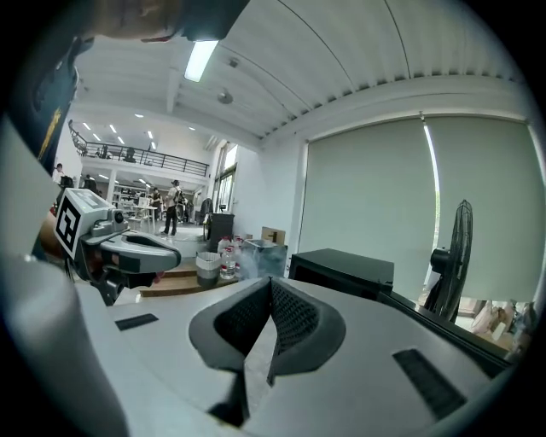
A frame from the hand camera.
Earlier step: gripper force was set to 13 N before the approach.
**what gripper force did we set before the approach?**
The gripper force was set to 13 N.

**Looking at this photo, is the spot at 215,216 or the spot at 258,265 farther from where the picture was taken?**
The spot at 215,216, by depth.

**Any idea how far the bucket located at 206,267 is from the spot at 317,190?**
Around 1.94 metres, point to point.

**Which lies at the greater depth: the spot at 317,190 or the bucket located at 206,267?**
It would be the spot at 317,190.

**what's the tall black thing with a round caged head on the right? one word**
Fan

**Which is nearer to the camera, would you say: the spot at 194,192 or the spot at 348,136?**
The spot at 348,136 sits closer.

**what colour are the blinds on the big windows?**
Pale grey-green

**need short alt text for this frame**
Gripper view of a bright workshop

